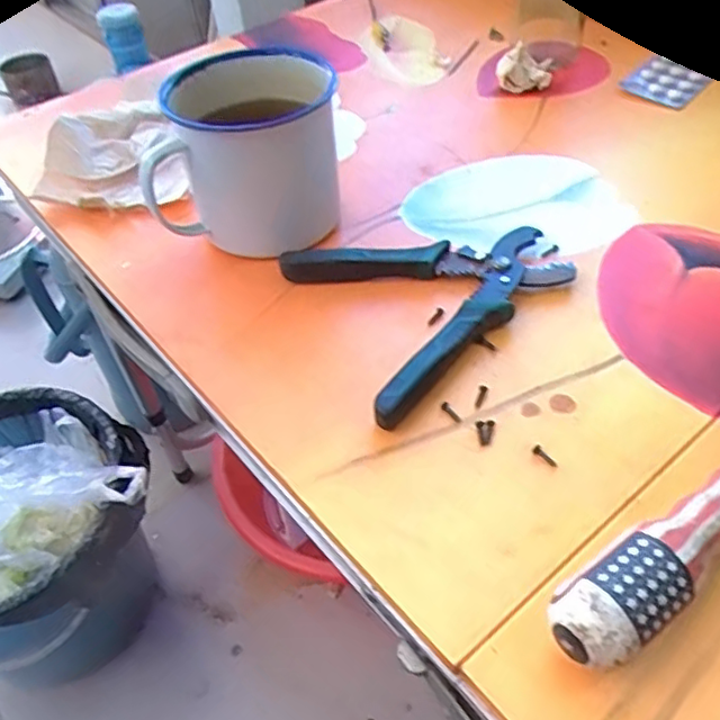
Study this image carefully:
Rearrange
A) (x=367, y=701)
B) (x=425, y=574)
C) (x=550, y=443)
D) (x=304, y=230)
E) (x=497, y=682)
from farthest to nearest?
(x=367, y=701), (x=304, y=230), (x=550, y=443), (x=425, y=574), (x=497, y=682)

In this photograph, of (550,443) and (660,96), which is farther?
(660,96)

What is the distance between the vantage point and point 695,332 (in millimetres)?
374

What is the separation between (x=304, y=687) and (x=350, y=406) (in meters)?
0.561

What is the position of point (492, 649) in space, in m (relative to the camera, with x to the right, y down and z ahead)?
(0.053, 0.115, 0.269)

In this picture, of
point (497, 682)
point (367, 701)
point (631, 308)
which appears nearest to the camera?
point (497, 682)

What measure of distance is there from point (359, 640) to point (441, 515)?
0.555 metres

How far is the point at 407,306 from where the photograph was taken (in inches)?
15.60

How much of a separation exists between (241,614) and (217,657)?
0.055 metres

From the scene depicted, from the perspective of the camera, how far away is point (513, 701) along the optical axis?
0.257m

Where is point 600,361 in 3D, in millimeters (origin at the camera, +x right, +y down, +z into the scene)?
(130, 1, 366)

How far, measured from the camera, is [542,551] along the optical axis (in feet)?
0.965

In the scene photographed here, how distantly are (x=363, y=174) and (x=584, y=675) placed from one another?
0.353 meters

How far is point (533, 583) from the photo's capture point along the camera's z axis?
286mm

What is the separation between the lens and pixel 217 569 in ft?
2.869

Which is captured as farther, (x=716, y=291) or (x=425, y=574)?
(x=716, y=291)

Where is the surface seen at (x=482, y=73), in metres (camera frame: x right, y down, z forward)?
(0.105, -0.246, 0.580)

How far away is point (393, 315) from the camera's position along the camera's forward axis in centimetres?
39.4

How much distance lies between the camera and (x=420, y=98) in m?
0.566

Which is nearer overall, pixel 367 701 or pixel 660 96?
pixel 660 96

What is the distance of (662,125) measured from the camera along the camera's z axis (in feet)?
1.700

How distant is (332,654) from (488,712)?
0.580 meters

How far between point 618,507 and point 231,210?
0.271m
